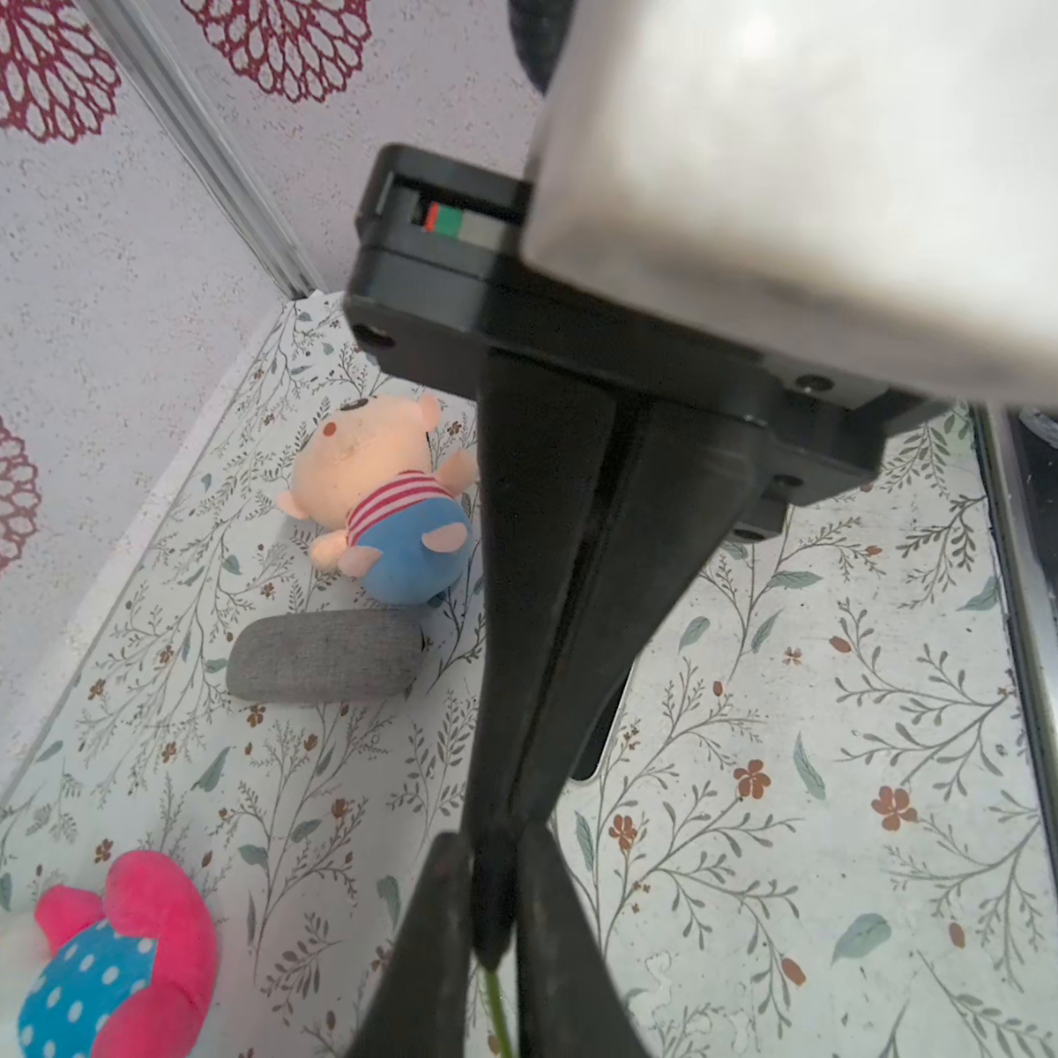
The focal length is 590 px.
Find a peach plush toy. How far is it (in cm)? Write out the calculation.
Location: (369, 487)
Opposite edges: (332, 415), (445, 588)
Apparent span = √((445 - 332)² + (588 - 415)²) = 207 px
Real span ≈ 15.1 cm
Distance from the camera = focal length × real span / apparent span = 590 × 15.1 / 207 = 43.0 cm
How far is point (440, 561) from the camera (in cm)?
40.9
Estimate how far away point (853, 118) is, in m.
0.037
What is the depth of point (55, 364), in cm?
56.4
